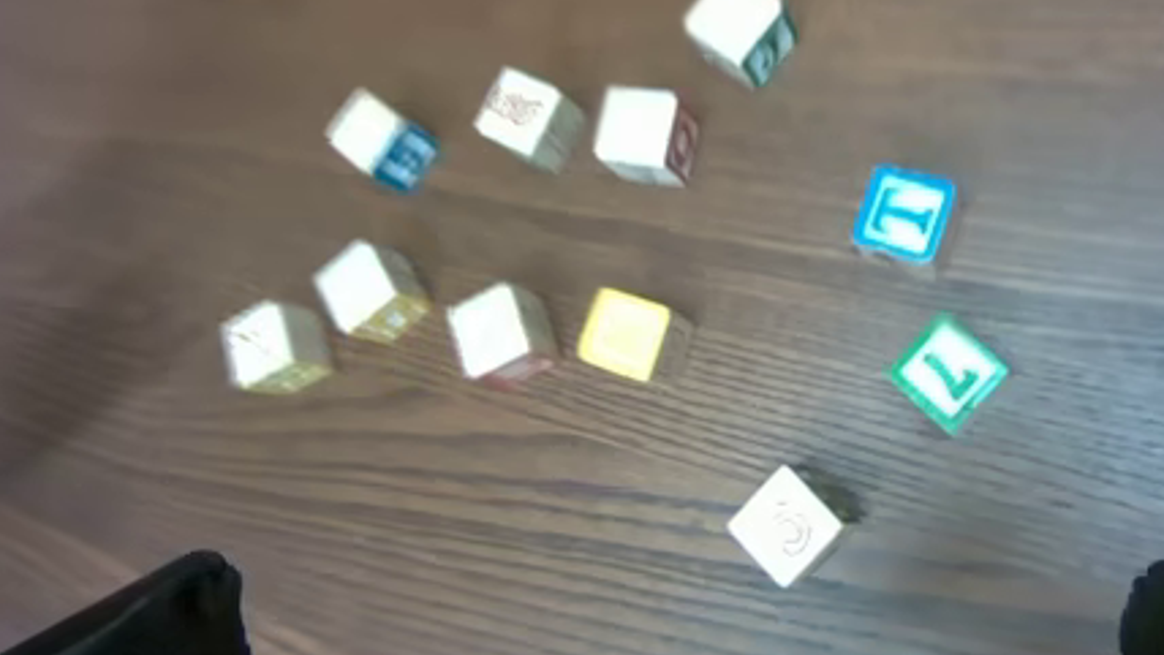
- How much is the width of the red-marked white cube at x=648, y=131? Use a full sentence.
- The real-world width of the red-marked white cube at x=648, y=131 is close to 4.0 cm.
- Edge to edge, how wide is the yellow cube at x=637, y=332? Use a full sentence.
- The span of the yellow cube at x=637, y=332 from edge to edge is 3.9 cm.
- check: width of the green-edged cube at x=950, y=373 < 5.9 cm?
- Yes
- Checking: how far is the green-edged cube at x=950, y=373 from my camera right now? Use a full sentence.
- Along the camera's viewing axis, the green-edged cube at x=950, y=373 is 29.3 cm out.
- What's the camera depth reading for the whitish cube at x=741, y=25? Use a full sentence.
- Looking through the camera, the whitish cube at x=741, y=25 is about 34.7 cm away.
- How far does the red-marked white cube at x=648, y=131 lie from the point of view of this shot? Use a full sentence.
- Seen from the camera, the red-marked white cube at x=648, y=131 lies at a depth of 35.0 cm.
